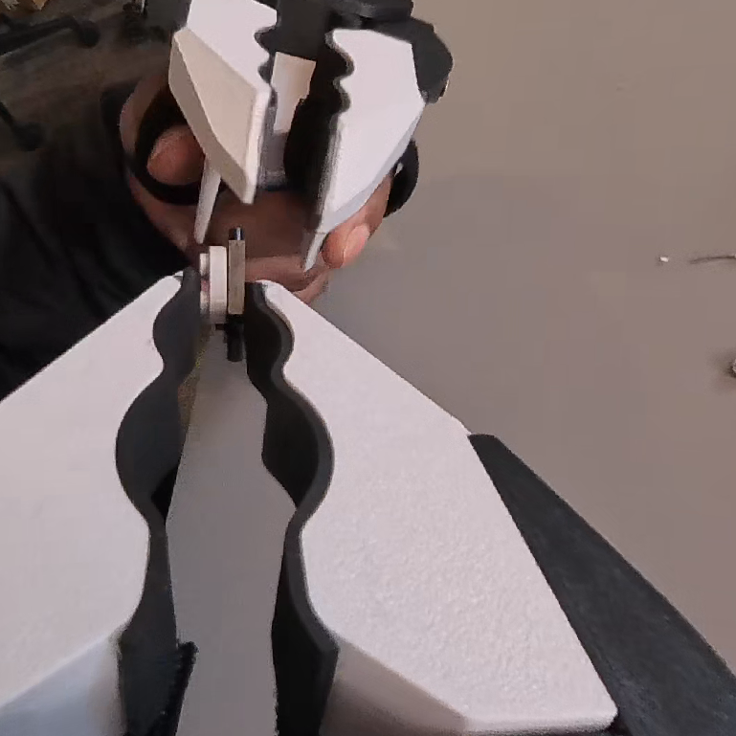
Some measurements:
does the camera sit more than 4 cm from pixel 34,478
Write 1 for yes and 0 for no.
1
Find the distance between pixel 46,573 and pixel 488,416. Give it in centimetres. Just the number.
23.2
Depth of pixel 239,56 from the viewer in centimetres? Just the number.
18.1
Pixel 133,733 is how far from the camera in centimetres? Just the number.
7.2
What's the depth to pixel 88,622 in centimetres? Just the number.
6.8
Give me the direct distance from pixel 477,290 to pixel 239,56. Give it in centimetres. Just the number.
16.3
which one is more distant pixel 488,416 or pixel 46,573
pixel 488,416
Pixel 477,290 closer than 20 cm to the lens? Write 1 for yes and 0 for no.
0
